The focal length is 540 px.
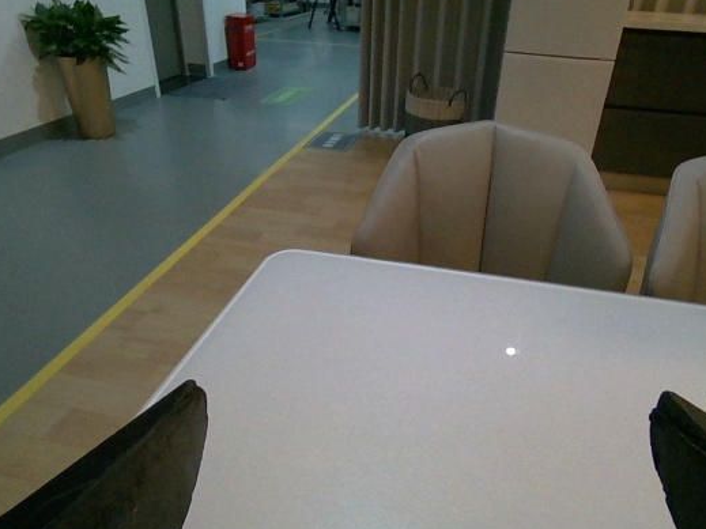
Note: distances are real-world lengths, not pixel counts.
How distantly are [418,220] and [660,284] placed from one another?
1.246 feet

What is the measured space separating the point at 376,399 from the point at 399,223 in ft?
1.153

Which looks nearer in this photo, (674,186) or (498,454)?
(498,454)

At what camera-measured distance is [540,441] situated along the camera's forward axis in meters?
0.532

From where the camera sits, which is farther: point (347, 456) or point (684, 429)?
point (347, 456)

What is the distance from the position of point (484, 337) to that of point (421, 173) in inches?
11.75

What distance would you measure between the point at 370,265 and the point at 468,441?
37.9cm

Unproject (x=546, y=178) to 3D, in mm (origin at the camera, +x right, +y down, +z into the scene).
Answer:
(300, -133, 835)

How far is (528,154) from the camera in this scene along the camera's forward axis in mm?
841

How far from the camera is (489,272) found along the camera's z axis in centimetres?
88.7

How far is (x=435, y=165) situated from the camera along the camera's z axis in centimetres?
86.0

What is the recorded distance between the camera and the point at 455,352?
664 mm

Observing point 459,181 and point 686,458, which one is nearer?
point 686,458

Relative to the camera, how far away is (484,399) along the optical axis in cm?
58.7

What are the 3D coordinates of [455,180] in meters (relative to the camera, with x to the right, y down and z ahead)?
(0.162, -0.133, 0.862)

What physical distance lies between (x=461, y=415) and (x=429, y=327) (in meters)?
0.170

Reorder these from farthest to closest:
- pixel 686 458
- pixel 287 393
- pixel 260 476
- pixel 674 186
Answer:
pixel 674 186 > pixel 287 393 > pixel 260 476 > pixel 686 458

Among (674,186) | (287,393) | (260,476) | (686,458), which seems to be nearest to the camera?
(686,458)

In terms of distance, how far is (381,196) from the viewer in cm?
85.5

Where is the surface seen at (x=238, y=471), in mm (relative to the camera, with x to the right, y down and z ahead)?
(-106, 192, 500)

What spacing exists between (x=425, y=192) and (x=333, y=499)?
52.8 cm

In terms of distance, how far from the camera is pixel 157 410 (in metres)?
0.088

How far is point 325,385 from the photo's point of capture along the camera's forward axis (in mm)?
605
